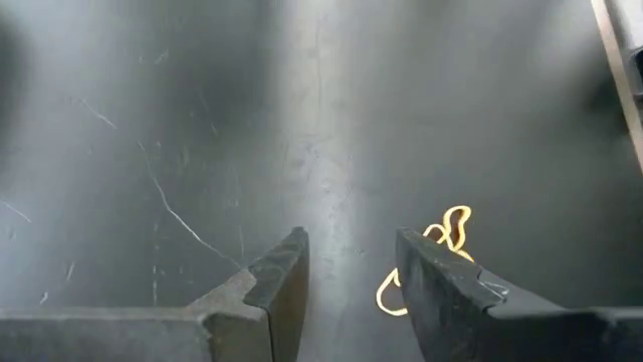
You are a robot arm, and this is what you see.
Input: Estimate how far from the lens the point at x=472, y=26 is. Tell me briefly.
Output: The point at x=472, y=26 has a depth from the camera of 30.6 centimeters.
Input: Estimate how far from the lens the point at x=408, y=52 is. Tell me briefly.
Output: The point at x=408, y=52 has a depth from the camera of 28.8 centimeters.
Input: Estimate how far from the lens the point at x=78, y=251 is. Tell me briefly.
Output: The point at x=78, y=251 has a depth from the camera of 21.2 centimeters.
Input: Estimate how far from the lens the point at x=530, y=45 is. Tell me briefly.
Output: The point at x=530, y=45 has a depth from the camera of 30.8 centimeters.
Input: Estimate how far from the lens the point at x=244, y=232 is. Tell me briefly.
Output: The point at x=244, y=232 has a depth from the camera of 22.9 centimeters.
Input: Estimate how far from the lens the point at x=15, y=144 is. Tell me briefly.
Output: The point at x=15, y=144 has a depth from the camera of 22.6 centimeters.
